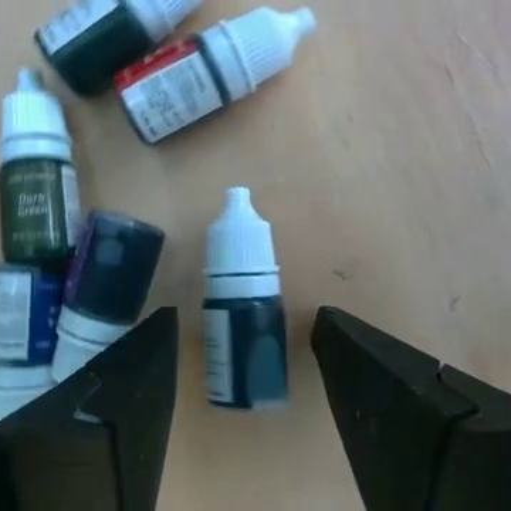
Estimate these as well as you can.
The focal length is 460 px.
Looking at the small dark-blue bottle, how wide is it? The small dark-blue bottle: about 0.015 m.
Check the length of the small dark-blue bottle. I'd put the small dark-blue bottle at 0.046 m.
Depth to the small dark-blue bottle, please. It's 0.092 m away.
